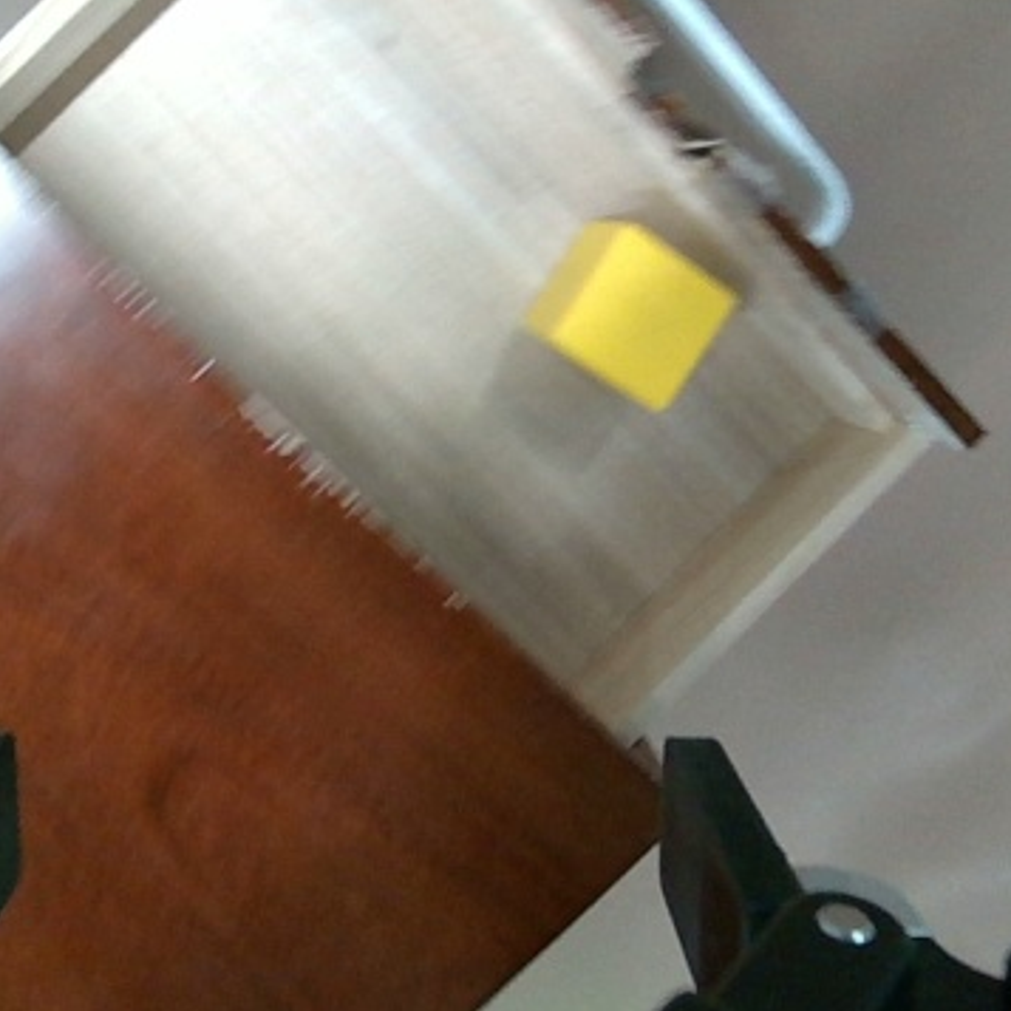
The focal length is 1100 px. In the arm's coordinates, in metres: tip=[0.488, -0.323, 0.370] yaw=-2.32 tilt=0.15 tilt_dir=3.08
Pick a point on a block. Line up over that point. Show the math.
Block: pixel (630, 310)
Spot straight below the gripper: (319, 378)
Gap right in the picture ≈ 0.109 m
Gap up in the picture ≈ 0.029 m
Picture right, in the arm's axes = (cos(yaw), sin(yaw)) = (cos(-2.32), sin(-2.32)) = (-0.681, -0.732)
Picture up, in the arm's axes = (-sin(yaw), cos(yaw)) = (0.732, -0.681)
Move = gap right × picture right + gap up × picture up = 0.109 × (-0.681, -0.732) + 0.029 × (0.732, -0.681) = (-0.053, -0.100) m
New position = tip + move = (0.488, -0.323) + (-0.053, -0.100) = (0.435, -0.423) m
Distance to move = √((-0.053)² + (-0.100)²) = 0.113 m
Lined up before the move (within 0.02 m)? 0.113 ≥ 0.02, so no
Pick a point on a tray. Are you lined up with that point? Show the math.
Tray: pixel (403, 196)
Spot straight below the gripper: (319, 378)
Gap right in the picture ≈ 0.034 m
Gap up in the picture ≈ 0.068 m
Picture right, in the arm's axes = (cos(yaw), sin(yaw)) = (cos(-2.32), sin(-2.32)) = (-0.681, -0.732)
Picture up, in the arm's axes = (-sin(yaw), cos(yaw)) = (0.732, -0.681)
Move = gap right × picture right + gap up × picture up = 0.034 × (-0.681, -0.732) + 0.068 × (0.732, -0.681) = (0.027, -0.071) m
New position = tip + move = (0.488, -0.323) + (0.027, -0.071) = (0.515, -0.394) m
Distance to move = √(0.027² + (-0.071)²) = 0.076 m
Lined up (within 0.02 m)? 0.076 ≥ 0.02, so no
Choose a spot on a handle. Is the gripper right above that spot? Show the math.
Handle: pixel (698, 55)
Spot straight below the gripper: (319, 378)
Gap right in the picture ≈ 0.141 m
Gap up in the picture ≈ 0.117 m
Picture right, in the arm's axes = (cos(yaw), sin(yaw)) = (cos(-2.32), sin(-2.32)) = (-0.681, -0.732)
Picture up, in the arm's axes = (-sin(yaw), cos(yaw)) = (0.732, -0.681)
Move = gap right × picture right + gap up × picture up = 0.141 × (-0.681, -0.732) + 0.117 × (0.732, -0.681) = (-0.010, -0.183) m
New position = tip + move = (0.488, -0.323) + (-0.010, -0.183) = (0.478, -0.506) m
Distance to move = √((-0.010)² + (-0.183)²) = 0.183 m
Lined up (within 0.02 m)? 0.183 ≥ 0.02, so no
